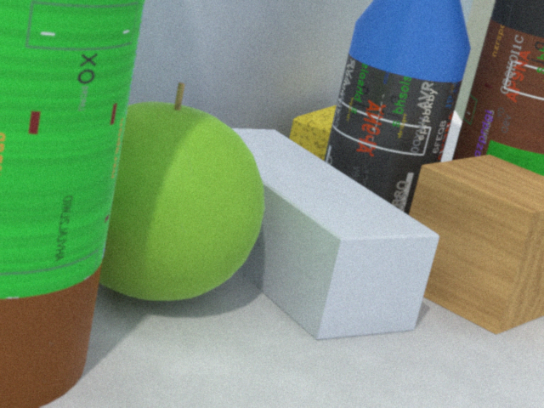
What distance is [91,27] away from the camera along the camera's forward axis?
29.0 centimetres

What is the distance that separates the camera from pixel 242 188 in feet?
1.288

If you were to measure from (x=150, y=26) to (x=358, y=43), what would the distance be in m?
0.097

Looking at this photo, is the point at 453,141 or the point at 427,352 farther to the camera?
the point at 453,141

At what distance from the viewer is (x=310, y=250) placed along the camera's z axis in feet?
1.362

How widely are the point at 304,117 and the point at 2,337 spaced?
298 millimetres

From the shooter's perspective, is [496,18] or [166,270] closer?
[166,270]

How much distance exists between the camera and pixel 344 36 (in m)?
0.634

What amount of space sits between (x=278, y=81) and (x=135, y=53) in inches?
10.58

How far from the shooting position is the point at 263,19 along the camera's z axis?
1.798 feet

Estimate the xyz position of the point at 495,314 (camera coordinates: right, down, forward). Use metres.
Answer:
(0.094, 0.046, 0.451)

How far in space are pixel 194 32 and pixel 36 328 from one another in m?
0.219

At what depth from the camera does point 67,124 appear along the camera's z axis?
296 millimetres

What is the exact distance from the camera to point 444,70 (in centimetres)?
48.6

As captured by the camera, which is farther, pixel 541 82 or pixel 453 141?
pixel 453 141

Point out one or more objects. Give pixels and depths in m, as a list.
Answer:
- block (333, 246): 0.403 m

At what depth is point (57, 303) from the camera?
31.9cm

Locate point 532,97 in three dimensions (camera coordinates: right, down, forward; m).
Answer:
(0.121, -0.049, 0.497)
